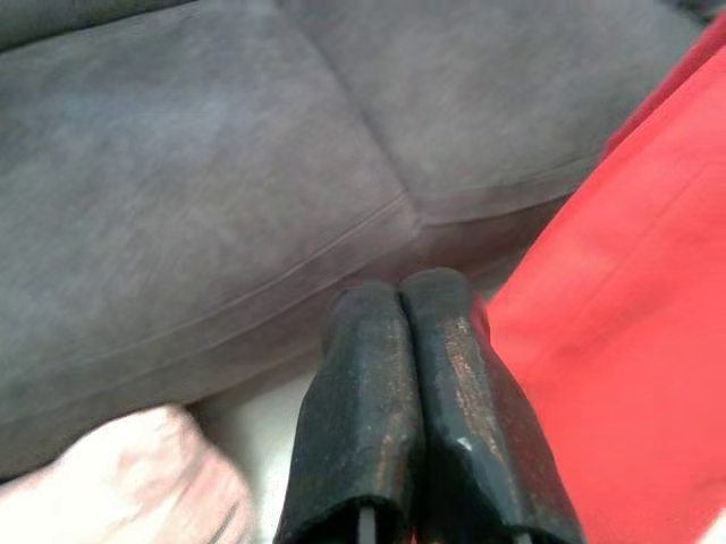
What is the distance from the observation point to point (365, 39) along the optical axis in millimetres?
557

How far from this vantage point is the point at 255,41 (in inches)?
22.86

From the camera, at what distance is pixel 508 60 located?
0.511 m

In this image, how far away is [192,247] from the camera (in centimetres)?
42.7

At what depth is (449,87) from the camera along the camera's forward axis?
502mm

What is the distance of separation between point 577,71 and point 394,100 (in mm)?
207

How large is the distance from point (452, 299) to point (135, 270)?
1.335ft

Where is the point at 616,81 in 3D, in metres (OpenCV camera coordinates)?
(0.283, -0.217, 0.516)

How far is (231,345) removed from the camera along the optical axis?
465 millimetres

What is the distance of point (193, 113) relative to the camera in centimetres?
49.6

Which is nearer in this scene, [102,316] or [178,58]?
[102,316]

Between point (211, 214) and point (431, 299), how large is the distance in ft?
1.302

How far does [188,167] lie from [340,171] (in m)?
0.151

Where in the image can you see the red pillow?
[635, 319]

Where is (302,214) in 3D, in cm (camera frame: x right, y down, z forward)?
(-6.2, -5.7, 45.0)

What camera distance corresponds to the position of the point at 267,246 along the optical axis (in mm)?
440

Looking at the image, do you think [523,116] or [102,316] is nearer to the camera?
[102,316]
